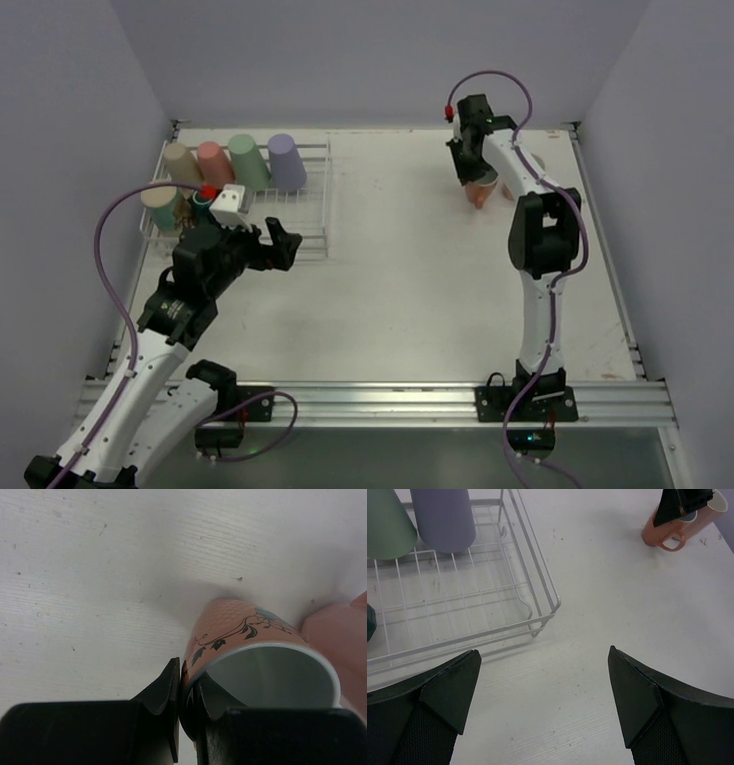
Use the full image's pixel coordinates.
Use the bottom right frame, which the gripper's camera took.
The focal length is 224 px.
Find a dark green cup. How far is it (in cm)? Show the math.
Pixel: (370, 621)
Edge pixels: (372, 607), (372, 637)
Size in the image = 637 − 607 = 30 px
Real size ≈ 3.9 cm
Depth = focal length × real size ÷ size in the image = 224 × 3.9 ÷ 30 = 29.1 cm
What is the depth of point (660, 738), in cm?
7.5
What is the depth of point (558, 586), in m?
0.44
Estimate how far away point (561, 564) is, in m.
0.46
